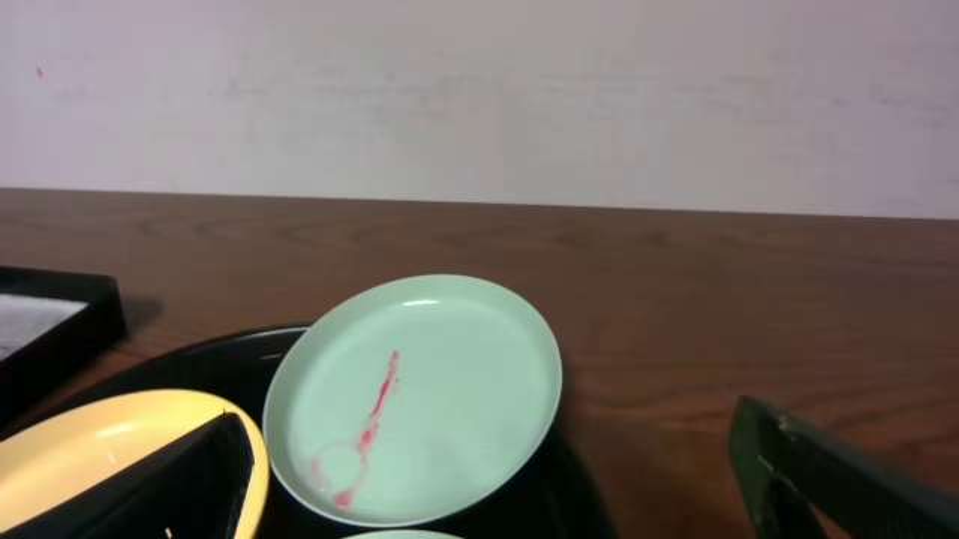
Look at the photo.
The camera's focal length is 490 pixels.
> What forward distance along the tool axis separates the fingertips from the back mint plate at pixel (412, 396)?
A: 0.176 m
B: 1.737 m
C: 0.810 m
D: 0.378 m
A
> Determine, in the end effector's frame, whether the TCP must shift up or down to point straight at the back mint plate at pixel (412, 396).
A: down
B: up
A
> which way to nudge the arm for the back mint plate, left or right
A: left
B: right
A
